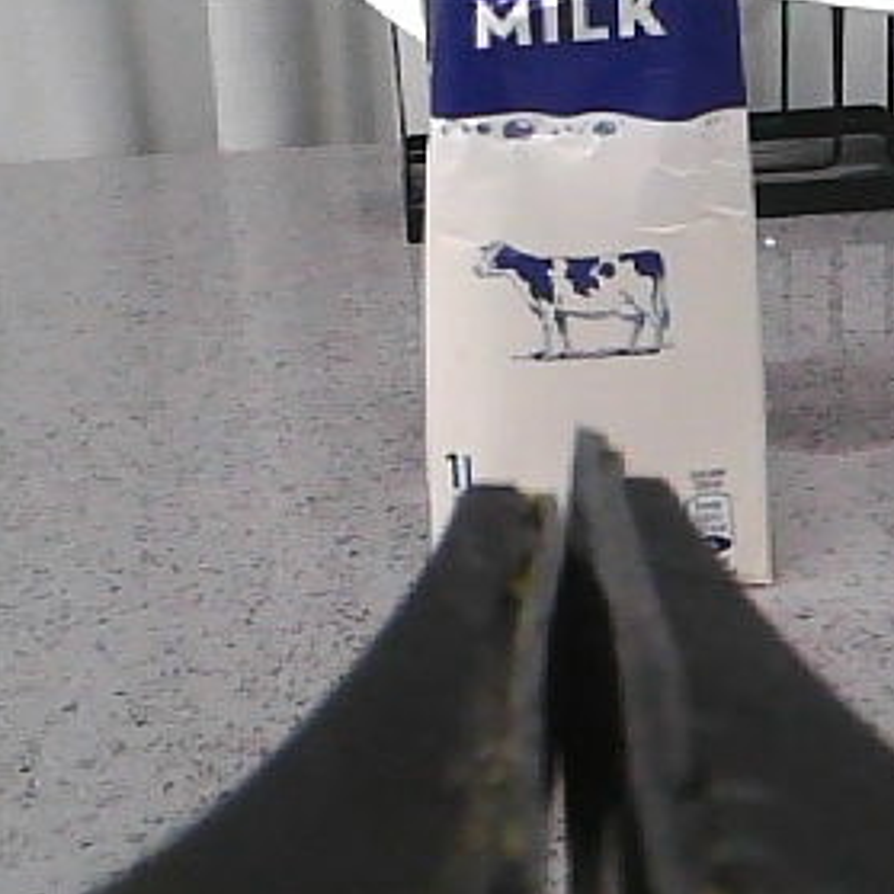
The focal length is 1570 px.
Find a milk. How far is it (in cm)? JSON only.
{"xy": [584, 104], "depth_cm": 30.7}
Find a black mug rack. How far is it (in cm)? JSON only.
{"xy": [882, 149], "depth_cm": 70.4}
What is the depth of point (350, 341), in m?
0.516
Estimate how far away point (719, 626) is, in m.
0.089
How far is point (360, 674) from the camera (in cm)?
8.3
